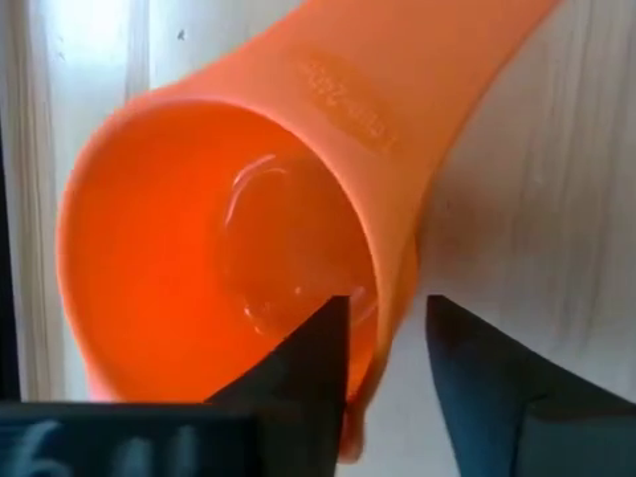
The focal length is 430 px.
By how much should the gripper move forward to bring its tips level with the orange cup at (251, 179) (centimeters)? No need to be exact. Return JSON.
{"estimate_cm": 3}

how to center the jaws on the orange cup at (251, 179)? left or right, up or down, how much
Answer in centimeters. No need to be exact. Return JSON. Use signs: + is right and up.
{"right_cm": -4, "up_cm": 3}

